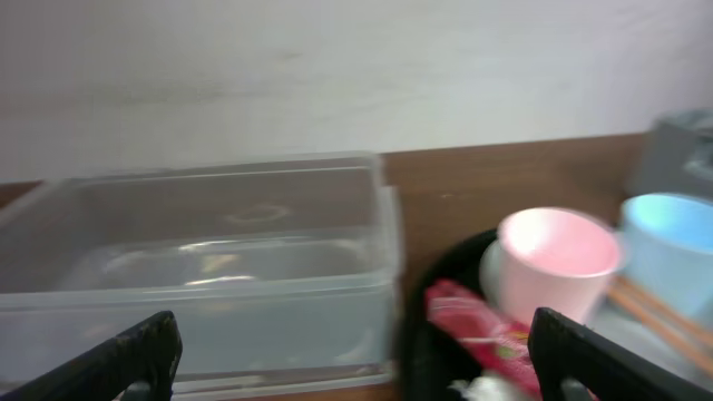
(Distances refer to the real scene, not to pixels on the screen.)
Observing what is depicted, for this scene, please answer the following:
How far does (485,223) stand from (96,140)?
603 mm

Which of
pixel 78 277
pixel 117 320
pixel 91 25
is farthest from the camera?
pixel 91 25

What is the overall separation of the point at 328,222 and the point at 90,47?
1.422 feet

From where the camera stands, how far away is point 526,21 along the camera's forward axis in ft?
1.803

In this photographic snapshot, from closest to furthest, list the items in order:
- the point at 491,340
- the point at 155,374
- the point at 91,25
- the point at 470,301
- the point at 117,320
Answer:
the point at 155,374, the point at 117,320, the point at 491,340, the point at 470,301, the point at 91,25

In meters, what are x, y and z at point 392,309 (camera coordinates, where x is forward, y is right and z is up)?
(0.239, 0.023, -0.071)

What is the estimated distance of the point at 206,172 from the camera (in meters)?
0.371

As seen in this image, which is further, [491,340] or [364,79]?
[364,79]

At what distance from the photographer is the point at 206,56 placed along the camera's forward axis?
0.532m

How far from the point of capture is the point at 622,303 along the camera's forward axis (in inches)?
10.54

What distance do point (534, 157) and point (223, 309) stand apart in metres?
0.541

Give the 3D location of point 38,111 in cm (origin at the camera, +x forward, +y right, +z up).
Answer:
(54.6, -48.6, 13.6)

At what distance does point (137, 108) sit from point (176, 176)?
26.9 cm

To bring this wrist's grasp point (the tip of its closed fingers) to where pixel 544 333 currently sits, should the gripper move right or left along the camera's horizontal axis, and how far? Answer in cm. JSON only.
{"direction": "right", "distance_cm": 4.7}

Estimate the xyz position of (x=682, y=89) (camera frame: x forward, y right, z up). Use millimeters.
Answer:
(631, 573, 196)

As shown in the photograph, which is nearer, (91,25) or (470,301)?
(470,301)

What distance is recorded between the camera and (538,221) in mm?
284

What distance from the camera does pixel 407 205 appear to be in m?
0.479

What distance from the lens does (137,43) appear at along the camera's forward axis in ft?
1.687

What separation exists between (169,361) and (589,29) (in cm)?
70.2

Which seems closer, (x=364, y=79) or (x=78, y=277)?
(x=78, y=277)

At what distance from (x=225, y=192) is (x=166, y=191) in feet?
0.200

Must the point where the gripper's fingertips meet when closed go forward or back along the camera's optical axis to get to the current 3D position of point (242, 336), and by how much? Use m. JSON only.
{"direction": "forward", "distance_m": 0.146}

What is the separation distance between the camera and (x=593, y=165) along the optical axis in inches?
21.90

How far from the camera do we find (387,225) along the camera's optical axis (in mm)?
259

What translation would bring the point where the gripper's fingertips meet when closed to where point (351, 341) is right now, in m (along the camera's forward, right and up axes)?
(0.156, -0.003, -0.064)

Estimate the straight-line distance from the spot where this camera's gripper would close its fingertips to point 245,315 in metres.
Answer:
0.152
